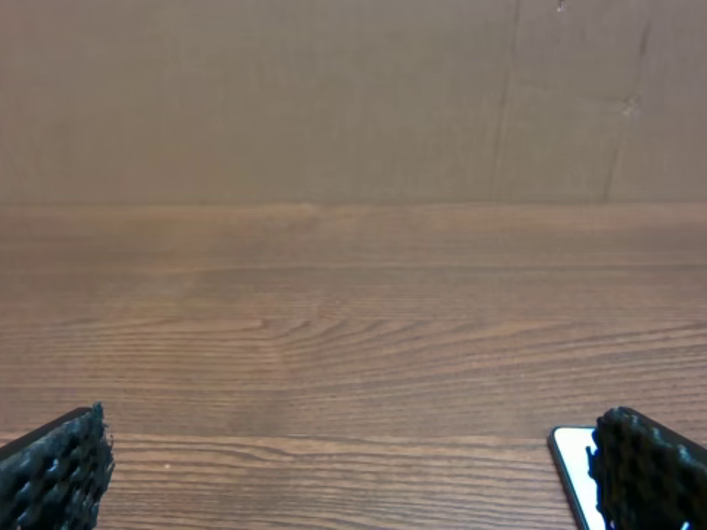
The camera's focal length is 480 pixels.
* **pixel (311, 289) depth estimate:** 443 millimetres
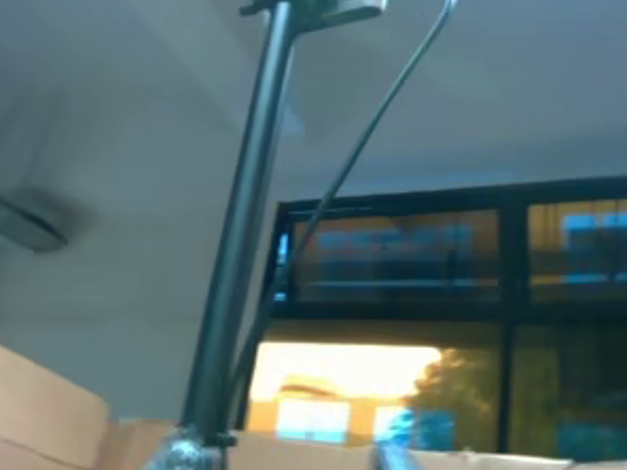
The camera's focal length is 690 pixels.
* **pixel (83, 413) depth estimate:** 1350 millimetres
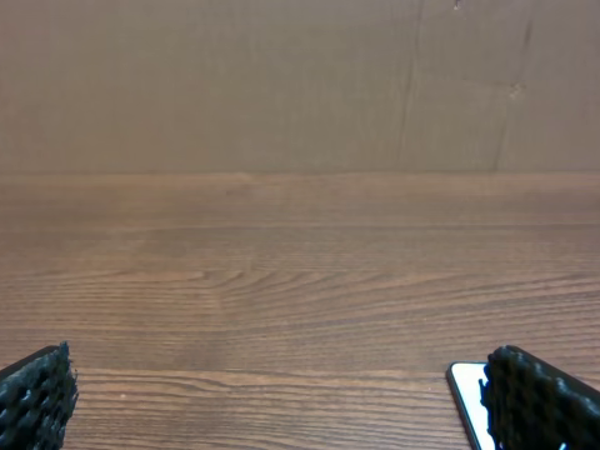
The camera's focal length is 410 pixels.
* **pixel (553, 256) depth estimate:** 432 millimetres
